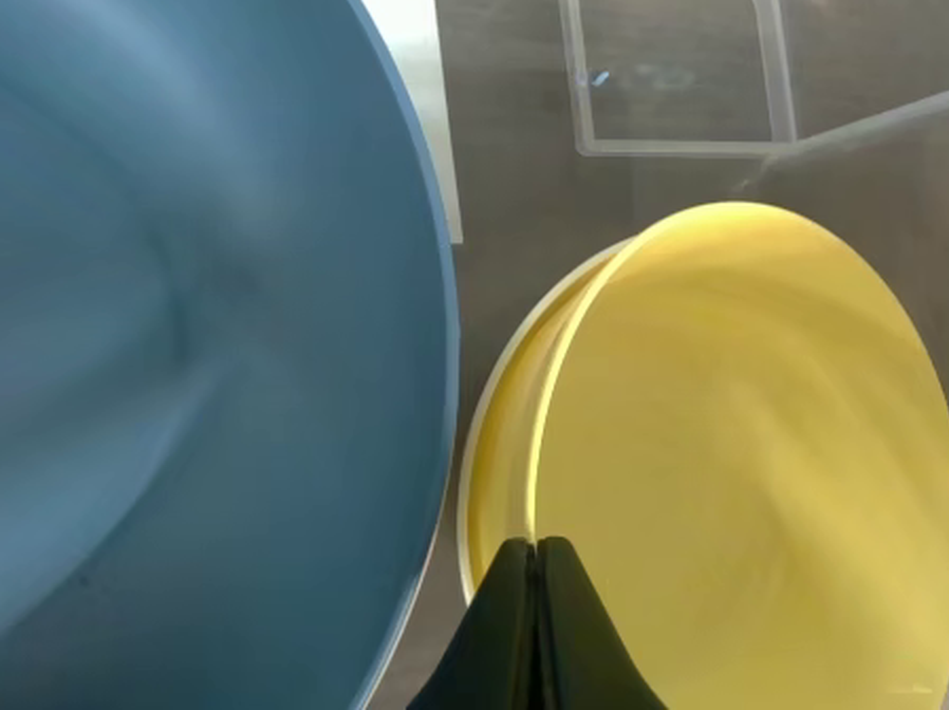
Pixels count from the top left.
(1) To approach the yellow bowl at (713, 434), should a gripper at the image's centre head right or left in the picture?
Solution: right
(2) Pushing the blue bowl at (163, 301) from its right side in the image, would it travel toward the edge or the middle of the photo?
Solution: the edge
